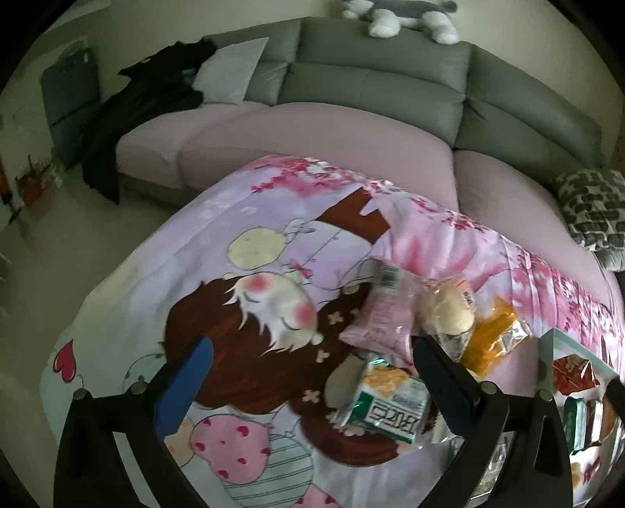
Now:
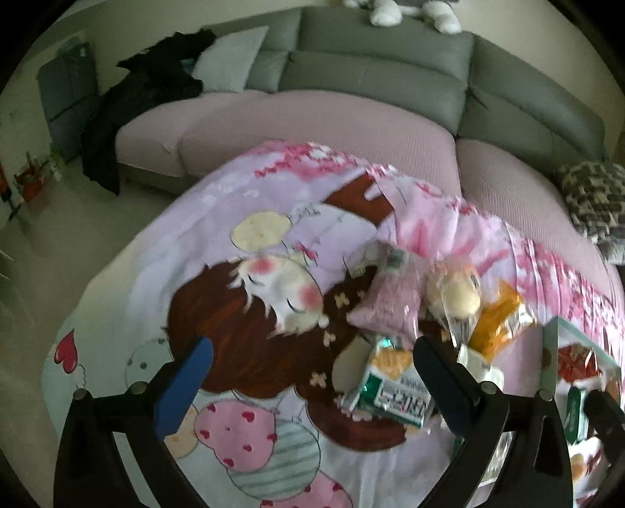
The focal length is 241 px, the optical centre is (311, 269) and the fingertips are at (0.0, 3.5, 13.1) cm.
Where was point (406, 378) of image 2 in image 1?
[398, 395]
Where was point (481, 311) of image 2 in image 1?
[474, 327]
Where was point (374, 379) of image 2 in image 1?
[365, 397]
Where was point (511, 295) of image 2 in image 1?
[506, 310]
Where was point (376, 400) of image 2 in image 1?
[368, 417]
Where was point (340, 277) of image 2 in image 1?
[334, 295]
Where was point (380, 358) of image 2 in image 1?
[372, 376]
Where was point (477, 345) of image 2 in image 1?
[471, 362]
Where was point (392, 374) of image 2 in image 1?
[384, 391]
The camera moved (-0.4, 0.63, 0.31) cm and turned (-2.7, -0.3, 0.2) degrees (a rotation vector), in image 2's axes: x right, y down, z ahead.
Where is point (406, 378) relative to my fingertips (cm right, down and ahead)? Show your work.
In image 1: (398, 395)
Lens distortion: too large to triangulate
Estimated depth ≈ 15.5 cm
Right of the camera ≈ 7.1 cm
Down from the camera ≈ 8.1 cm
From the fingertips = (right, down, depth) − fingertips = (7.1, 8.1, 15.5) − (0.0, 3.5, 13.1) = (7.1, 4.6, 2.4) cm
Between the fingers? no
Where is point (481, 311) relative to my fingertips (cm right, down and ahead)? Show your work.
In image 1: (474, 327)
Lens distortion: too large to triangulate
Estimated depth ≈ 17.5 cm
Right of the camera ≈ 15.3 cm
Down from the camera ≈ 3.8 cm
From the fingertips = (right, down, depth) − fingertips = (15.3, 3.8, 17.5) − (0.0, 3.5, 13.1) = (15.3, 0.3, 4.4) cm
Between the fingers? no
